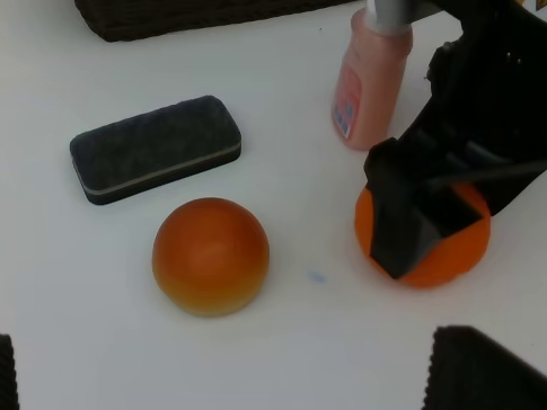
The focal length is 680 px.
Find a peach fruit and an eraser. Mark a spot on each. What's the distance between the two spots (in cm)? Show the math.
Peach fruit: at (210, 255), depth ≈ 37.6 cm
Eraser: at (156, 148), depth ≈ 45.7 cm
Difference in the image plane ≈ 7.3 cm
Depth difference = 45.7 − 37.6 = 8.1 cm
Distance = √(difference in the image plane² + depth difference²) = √(7.3² + 8.1²) = 10.9 cm
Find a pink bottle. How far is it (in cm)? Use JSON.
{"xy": [370, 80], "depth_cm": 42.4}
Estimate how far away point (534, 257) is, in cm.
43.2
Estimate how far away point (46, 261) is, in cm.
42.1
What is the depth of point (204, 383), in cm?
37.7
